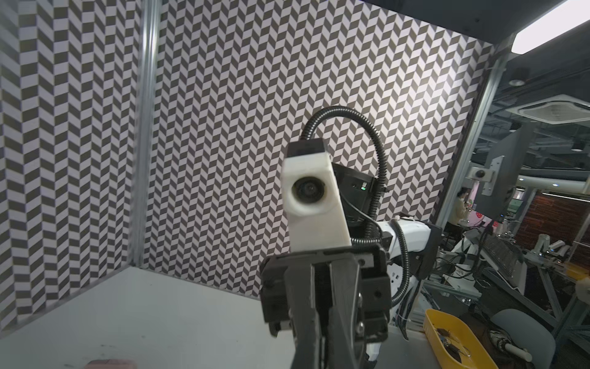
Depth estimate for the spot at pixel (332, 133), please. Answer in a sentence.
Answer: From where the picture was taken, the spot at pixel (332, 133) is about 25.7 inches away.
Roughly how far is the spot at pixel (517, 52) from the spot at pixel (261, 185) in the actual scene? Answer in a sentence.
Answer: Measured in 3D, the distance from the spot at pixel (517, 52) to the spot at pixel (261, 185) is 30.5 inches.
whats closer to the camera the spot at pixel (218, 214) or the spot at pixel (518, 344)
Answer in a sentence.
Answer: Weighing the spot at pixel (218, 214) against the spot at pixel (518, 344) for camera distance, the nearer is the spot at pixel (218, 214).
Work out how far the spot at pixel (517, 52) is from the camera's viewpoint. Answer in a sentence.
Answer: In camera coordinates, the spot at pixel (517, 52) has a depth of 20.5 inches.
What's the z-distance of the spot at pixel (230, 313) from the camera? Answer in a sentence.
Answer: The spot at pixel (230, 313) appears at a camera distance of 24.4 inches.
how far away is the spot at pixel (261, 185) from the camera in this shot
Answer in a sentence.
Answer: Measured from the camera, the spot at pixel (261, 185) is 27.4 inches away.
Depth to the spot at pixel (466, 146), please. Answer in a sentence.
Answer: Seen from the camera, the spot at pixel (466, 146) lies at a depth of 24.6 inches.
Compute the norm of the vector from the spot at pixel (218, 214) to the spot at pixel (332, 133). Answer in a sentence.
Answer: The estimated distance from the spot at pixel (332, 133) to the spot at pixel (218, 214) is 18.6 inches.
